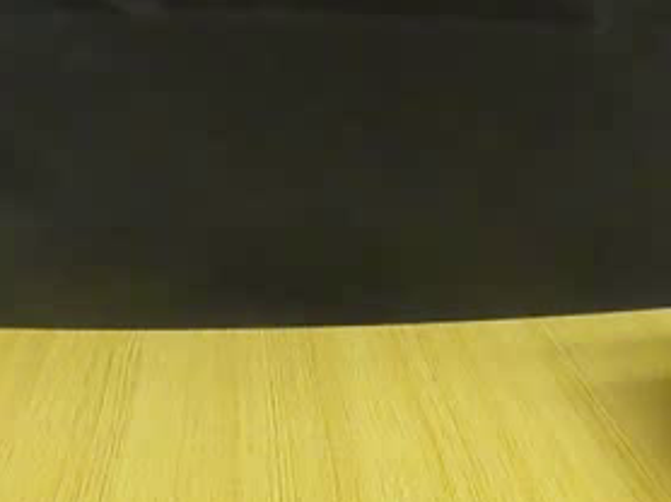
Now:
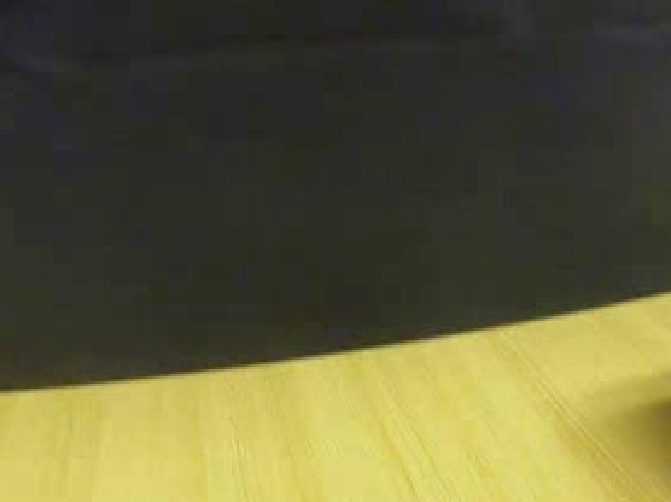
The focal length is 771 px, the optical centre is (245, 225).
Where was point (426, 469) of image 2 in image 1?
[455, 443]
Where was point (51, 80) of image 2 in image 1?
[139, 24]
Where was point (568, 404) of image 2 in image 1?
[598, 395]
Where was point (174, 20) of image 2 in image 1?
out of view
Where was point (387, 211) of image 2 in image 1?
[450, 186]
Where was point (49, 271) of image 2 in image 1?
[109, 212]
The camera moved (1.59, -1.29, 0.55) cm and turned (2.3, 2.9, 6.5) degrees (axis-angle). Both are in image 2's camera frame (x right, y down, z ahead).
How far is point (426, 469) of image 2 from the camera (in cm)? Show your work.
Match in image 1: (455, 443)
Lens distortion: too large to triangulate
Depth by eye ≈ 49.2 cm
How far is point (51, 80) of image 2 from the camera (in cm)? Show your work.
Match in image 1: (139, 24)
Lens distortion: too large to triangulate
Depth by eye ≈ 47.4 cm
